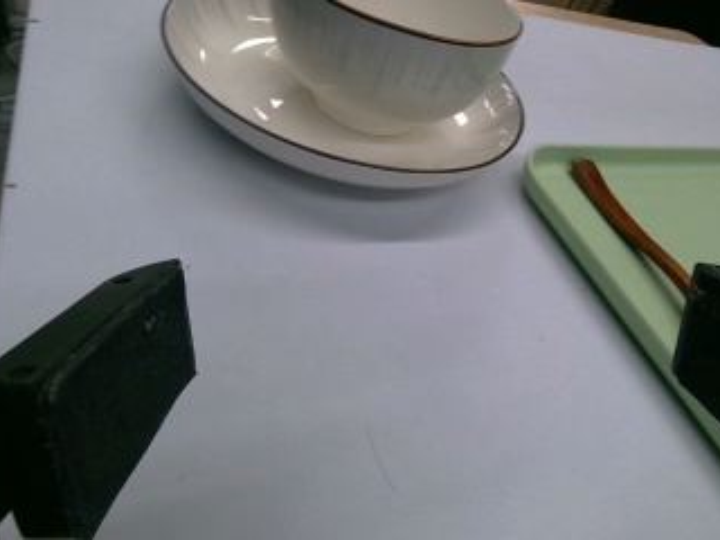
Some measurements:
Input: Depth to the white ribbed ceramic bowl at [401, 55], please. Answer in meters. Use a full sentence.
Output: The white ribbed ceramic bowl at [401, 55] lies at roughly 0.186 metres from the camera.
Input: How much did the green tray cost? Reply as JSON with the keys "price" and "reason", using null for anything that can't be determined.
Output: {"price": null, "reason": "The photo doesn't show what the tray cost."}
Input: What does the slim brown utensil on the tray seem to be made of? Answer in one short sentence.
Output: It seems to be made of wood.
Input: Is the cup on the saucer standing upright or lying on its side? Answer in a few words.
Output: Standing upright
